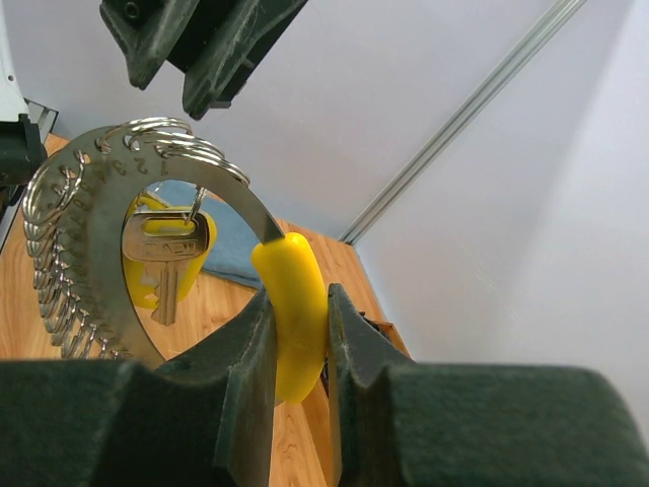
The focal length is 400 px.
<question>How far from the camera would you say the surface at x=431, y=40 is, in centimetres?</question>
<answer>78.9 centimetres</answer>
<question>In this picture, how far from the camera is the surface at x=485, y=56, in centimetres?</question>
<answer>84.5 centimetres</answer>
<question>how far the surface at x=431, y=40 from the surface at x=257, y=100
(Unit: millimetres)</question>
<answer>372 millimetres</answer>
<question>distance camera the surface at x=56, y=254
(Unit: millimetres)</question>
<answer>108 millimetres</answer>
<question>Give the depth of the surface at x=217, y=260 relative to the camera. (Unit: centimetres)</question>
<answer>66.2 centimetres</answer>
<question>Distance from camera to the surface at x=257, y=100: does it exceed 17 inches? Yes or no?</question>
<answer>yes</answer>
